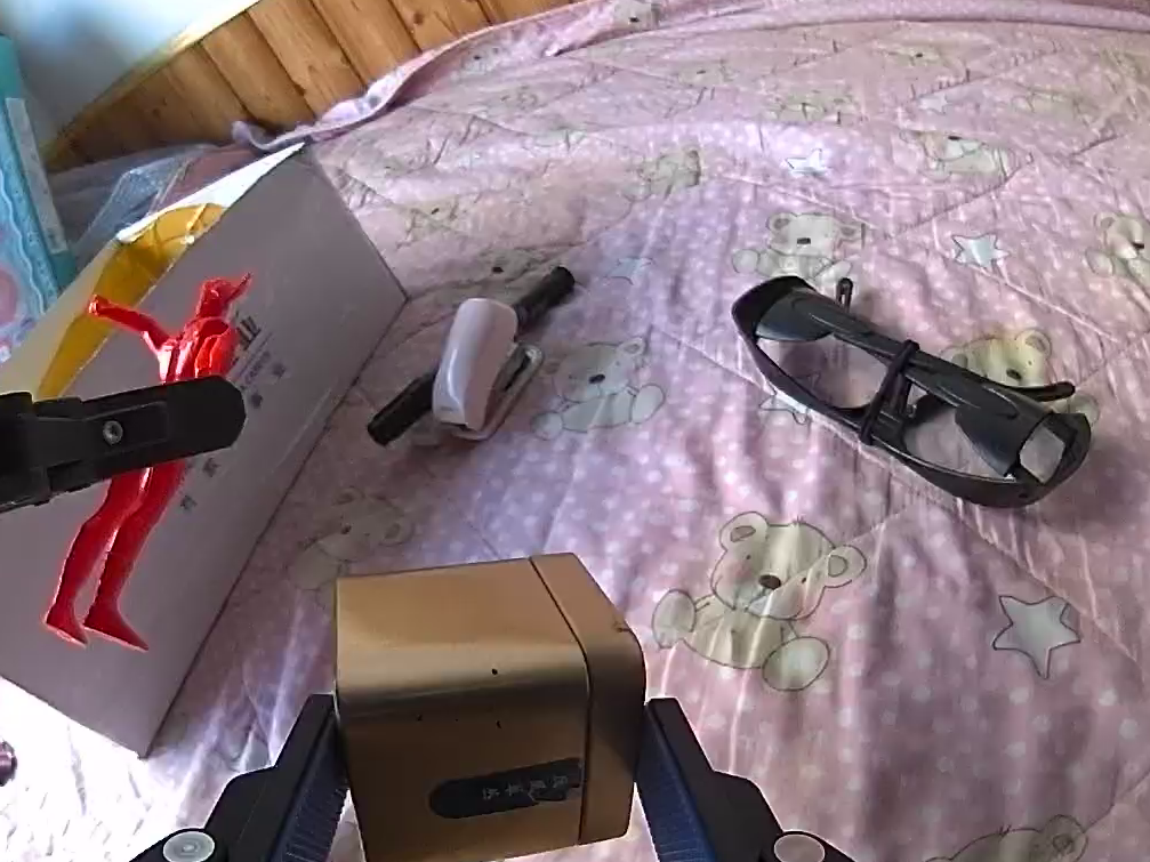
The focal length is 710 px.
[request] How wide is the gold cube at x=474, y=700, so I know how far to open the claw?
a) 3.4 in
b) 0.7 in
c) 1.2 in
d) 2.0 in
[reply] d
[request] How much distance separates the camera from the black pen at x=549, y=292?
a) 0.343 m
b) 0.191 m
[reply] a
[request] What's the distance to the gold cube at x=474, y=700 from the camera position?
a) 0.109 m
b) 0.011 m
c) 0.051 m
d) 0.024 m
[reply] a
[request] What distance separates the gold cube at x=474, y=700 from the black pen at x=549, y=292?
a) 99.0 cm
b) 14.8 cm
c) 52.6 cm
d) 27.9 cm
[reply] d
